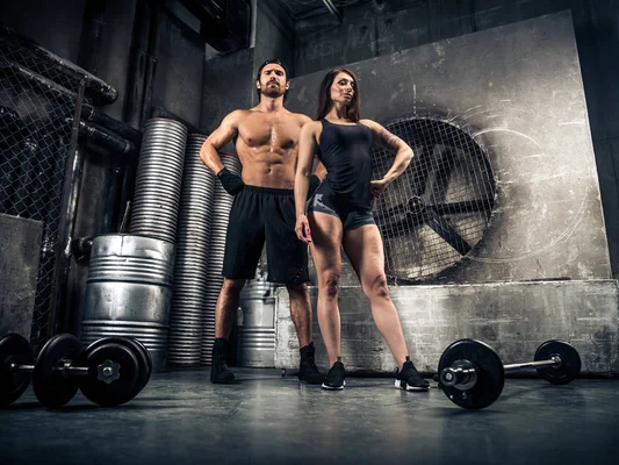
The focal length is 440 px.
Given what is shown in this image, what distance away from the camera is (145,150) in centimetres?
476

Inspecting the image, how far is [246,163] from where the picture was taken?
311 centimetres

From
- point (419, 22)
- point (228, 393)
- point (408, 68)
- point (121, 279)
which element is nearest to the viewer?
point (228, 393)

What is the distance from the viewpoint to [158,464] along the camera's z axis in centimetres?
98

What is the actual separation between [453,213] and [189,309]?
2.86m

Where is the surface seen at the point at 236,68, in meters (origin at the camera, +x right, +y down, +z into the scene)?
(-1.00, -2.26, 6.01)

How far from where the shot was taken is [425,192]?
453cm

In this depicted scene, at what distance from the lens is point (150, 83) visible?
537 centimetres

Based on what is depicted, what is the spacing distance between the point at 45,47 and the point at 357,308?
13.1 ft

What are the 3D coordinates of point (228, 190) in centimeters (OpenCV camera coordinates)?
(-55, -29, 295)

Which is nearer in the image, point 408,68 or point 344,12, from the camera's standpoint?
point 408,68

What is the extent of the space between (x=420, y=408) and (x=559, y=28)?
3825 millimetres

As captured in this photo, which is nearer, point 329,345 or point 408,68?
point 329,345

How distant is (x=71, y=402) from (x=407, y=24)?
19.1 ft

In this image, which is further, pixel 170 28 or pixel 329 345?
pixel 170 28

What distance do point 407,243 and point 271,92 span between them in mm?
2183

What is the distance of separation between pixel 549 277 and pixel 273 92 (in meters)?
2.62

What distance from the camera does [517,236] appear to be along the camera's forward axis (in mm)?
3671

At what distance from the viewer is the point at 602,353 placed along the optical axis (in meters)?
2.88

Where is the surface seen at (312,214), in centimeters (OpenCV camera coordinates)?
(2, -11, 265)

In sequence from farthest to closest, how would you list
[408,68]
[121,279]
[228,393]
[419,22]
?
1. [419,22]
2. [408,68]
3. [121,279]
4. [228,393]

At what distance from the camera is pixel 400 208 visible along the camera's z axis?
13.8 ft

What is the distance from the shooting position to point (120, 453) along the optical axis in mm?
1071
